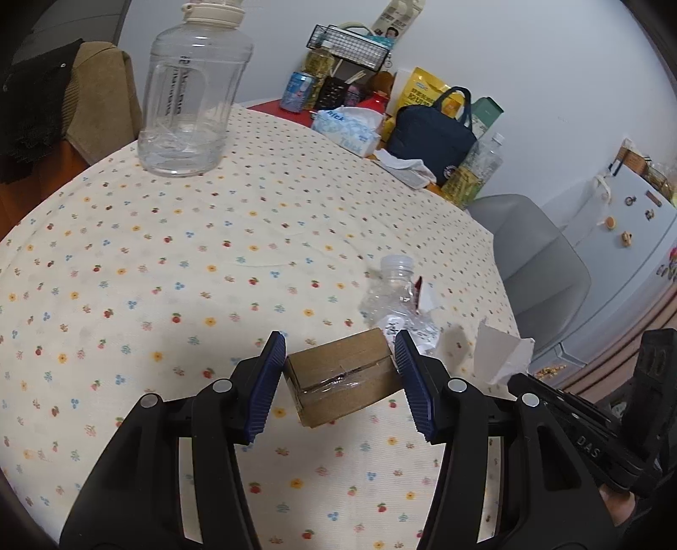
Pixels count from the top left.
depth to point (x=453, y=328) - 28 cm
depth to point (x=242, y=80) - 80 cm
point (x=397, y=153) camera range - 63 cm
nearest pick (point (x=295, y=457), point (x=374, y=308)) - Point (x=295, y=457)
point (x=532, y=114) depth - 68 cm
